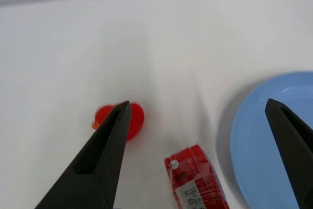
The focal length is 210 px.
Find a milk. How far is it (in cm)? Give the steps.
Pixel: (198, 187)
Opposite edges: (174, 197), (217, 180)
Size in the image = sqrt((217 - 174)**2 + (197 - 180)**2) = 46 px
Real size ~ 2.9 cm
Distance from the camera = focal length * real size / size in the image = 210 * 2.9 / 46 = 13.2 cm
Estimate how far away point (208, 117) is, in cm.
25.3
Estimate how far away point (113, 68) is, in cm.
29.4
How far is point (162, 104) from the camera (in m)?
0.263
